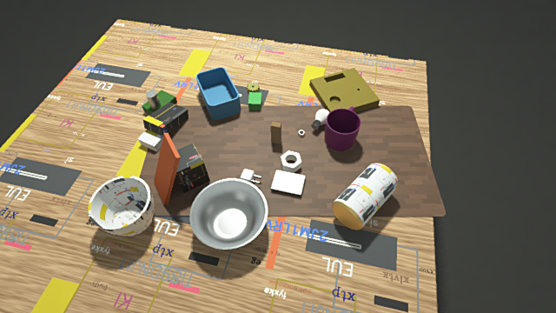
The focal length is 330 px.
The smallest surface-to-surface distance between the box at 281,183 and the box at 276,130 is 2.9in.
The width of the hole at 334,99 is 1.0in.
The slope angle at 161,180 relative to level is 64 deg.
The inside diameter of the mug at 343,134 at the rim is 2.7in.
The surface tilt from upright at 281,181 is 90 deg.
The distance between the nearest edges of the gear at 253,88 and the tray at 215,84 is 1.4in.
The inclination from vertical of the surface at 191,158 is 90 deg.
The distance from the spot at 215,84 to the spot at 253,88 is 4.0in.
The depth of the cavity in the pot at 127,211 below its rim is 2.4in.
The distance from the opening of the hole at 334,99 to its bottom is 0.4in.
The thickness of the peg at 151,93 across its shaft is 0.9in.
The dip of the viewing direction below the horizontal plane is 54 deg.
